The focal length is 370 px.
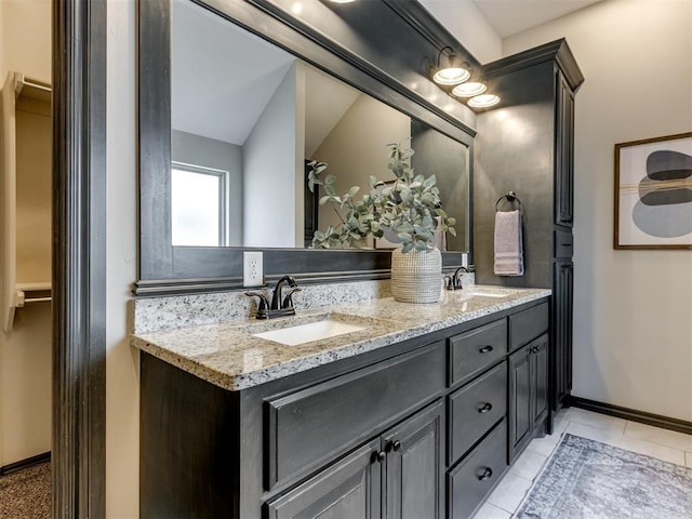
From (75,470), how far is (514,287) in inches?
95.7

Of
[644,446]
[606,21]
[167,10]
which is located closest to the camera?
[167,10]

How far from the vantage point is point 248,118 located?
1.40 m

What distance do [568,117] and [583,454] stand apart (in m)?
2.19

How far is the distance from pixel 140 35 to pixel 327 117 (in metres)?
0.84

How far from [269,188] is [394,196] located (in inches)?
26.8

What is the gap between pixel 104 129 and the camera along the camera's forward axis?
96 centimetres

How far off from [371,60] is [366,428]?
1660mm

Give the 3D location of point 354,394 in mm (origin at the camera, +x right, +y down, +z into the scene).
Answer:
(21, 342, 934)

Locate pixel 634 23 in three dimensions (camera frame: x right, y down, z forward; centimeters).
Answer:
(198, -162, 253)

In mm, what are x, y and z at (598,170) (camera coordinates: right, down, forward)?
(1819, -643, 2648)

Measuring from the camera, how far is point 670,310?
2420mm

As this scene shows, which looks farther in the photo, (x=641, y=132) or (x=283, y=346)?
(x=641, y=132)

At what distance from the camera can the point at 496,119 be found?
8.62 feet

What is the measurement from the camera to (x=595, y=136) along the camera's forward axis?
8.73ft

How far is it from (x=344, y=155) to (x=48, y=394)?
194 cm

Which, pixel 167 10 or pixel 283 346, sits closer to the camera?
pixel 283 346

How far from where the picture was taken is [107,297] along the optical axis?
0.96 metres

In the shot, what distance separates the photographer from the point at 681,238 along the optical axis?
7.73ft

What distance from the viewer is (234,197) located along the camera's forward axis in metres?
1.33

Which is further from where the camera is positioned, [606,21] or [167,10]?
[606,21]

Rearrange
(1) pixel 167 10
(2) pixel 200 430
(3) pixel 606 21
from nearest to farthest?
(2) pixel 200 430, (1) pixel 167 10, (3) pixel 606 21

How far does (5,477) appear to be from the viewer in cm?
175
